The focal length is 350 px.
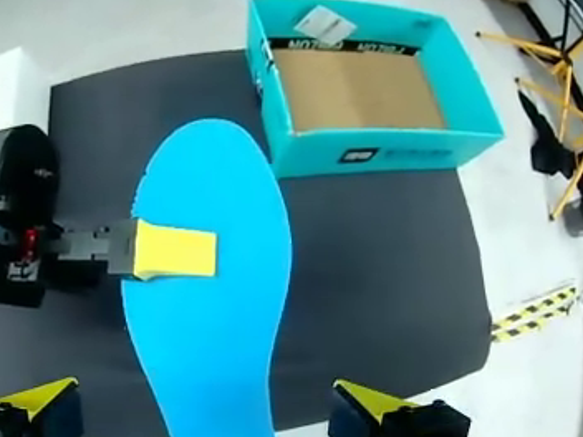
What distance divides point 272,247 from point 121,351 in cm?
43.6

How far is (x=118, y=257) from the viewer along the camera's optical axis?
142 millimetres

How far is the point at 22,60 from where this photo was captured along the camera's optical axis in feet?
1.428

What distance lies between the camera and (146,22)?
1.558 meters

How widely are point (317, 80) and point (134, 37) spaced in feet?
4.517

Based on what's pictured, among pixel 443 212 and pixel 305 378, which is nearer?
pixel 305 378

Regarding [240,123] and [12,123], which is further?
[240,123]

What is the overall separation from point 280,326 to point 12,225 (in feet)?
1.491

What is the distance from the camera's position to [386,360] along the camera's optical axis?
553 millimetres

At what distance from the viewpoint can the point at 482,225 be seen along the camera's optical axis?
155.5cm

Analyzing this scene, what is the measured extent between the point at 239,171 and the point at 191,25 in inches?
69.60

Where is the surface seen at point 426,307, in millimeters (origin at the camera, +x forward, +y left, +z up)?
(590, -251, -149)

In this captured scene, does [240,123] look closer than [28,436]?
No

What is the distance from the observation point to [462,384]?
4.435 ft

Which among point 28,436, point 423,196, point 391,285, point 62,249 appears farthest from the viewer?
point 423,196

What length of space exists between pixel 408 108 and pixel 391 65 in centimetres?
11.2

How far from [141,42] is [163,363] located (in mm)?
1809

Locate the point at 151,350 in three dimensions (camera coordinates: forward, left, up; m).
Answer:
(0.155, 0.068, -0.065)

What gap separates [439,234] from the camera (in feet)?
2.065

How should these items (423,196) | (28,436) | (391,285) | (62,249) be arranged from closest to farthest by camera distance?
(28,436) → (62,249) → (391,285) → (423,196)

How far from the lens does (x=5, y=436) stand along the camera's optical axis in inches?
1.70

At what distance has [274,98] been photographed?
0.497 metres

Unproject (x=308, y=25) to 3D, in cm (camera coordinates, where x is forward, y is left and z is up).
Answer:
(60.2, -5.2, 36.8)
